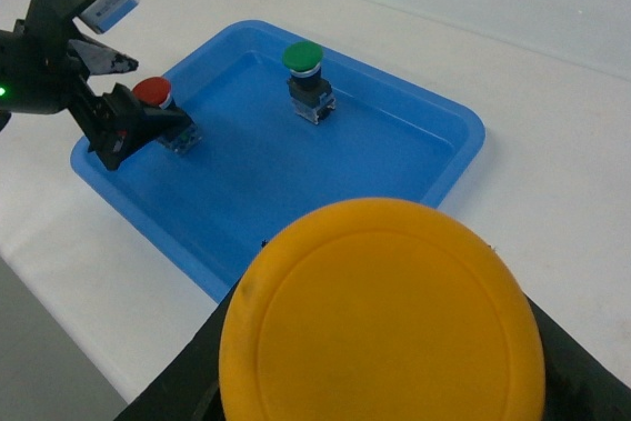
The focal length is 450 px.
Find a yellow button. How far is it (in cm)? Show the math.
Location: (381, 314)
Edge pixels: (228, 309), (530, 309)
Span in pixels = 530 - 228 = 302 px
Real span ≈ 4.4 cm
Distance = focal length * real span / span in pixels = 450 * 4.4 / 302 = 6.6 cm
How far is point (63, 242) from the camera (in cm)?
40.3
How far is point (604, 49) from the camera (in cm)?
44.4
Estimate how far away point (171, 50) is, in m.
0.562
